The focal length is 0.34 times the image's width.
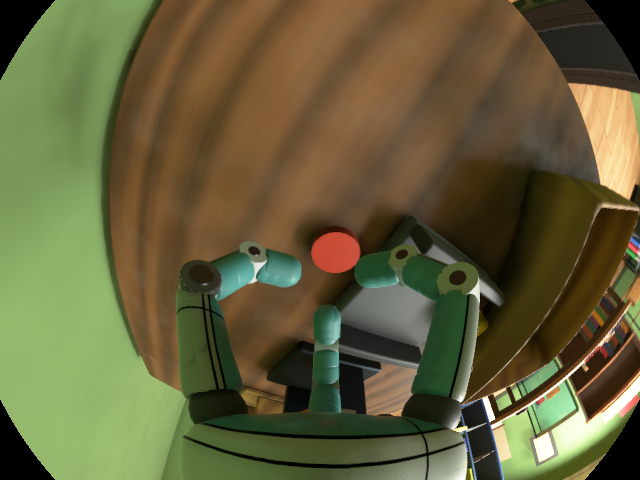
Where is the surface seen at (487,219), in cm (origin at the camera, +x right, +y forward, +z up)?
(13.1, 13.2, 1.6)

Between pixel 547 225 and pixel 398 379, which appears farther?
pixel 398 379

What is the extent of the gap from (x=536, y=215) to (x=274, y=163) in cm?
19.8

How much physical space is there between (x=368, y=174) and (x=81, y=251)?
0.336 metres

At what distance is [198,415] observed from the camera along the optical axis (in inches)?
1.28

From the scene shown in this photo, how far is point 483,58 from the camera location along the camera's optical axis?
7.4 centimetres

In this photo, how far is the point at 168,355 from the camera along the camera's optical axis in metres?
0.275

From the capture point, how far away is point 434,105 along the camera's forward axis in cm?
9.8

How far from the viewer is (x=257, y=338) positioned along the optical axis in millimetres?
211

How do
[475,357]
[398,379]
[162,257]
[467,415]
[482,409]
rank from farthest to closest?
[467,415] > [482,409] > [398,379] > [475,357] > [162,257]

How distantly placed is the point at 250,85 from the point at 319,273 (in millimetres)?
137

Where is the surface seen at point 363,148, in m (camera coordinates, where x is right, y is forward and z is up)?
(0.025, 0.115, 0.053)

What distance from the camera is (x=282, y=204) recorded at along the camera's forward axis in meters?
0.135

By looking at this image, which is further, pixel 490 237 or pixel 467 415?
pixel 467 415

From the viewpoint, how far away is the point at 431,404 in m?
0.035

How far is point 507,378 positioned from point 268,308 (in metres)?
0.375

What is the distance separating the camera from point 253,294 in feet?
0.578

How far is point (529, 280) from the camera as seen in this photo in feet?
0.379

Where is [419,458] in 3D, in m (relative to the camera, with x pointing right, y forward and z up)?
(0.017, 0.020, -0.037)

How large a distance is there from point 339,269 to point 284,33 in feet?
0.511

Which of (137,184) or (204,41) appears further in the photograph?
(137,184)

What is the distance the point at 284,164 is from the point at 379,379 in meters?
0.304

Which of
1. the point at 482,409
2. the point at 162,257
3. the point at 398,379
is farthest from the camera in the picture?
the point at 482,409
